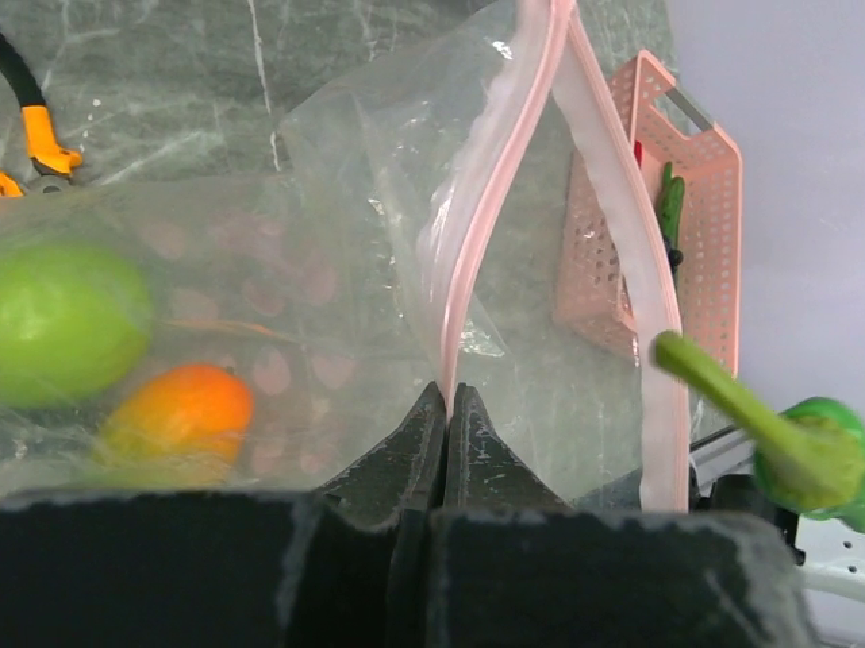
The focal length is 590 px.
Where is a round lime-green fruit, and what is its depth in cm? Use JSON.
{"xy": [50, 304], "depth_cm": 27.7}
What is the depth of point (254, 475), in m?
0.353
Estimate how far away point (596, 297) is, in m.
0.510
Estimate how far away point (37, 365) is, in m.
0.276
